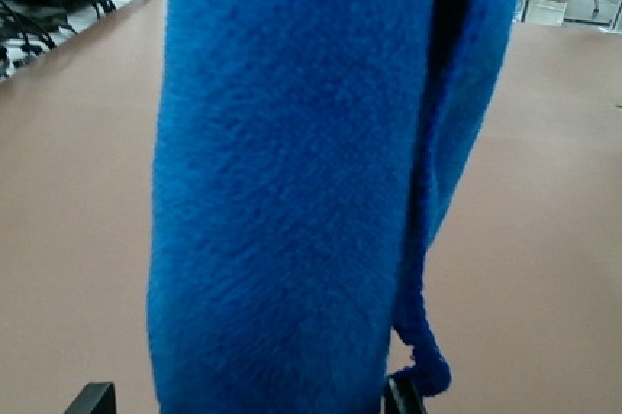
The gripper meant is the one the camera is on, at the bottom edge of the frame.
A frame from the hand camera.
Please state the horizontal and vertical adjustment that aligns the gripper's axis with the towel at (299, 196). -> Adjust 1.3 cm to the right and 6.7 cm up.
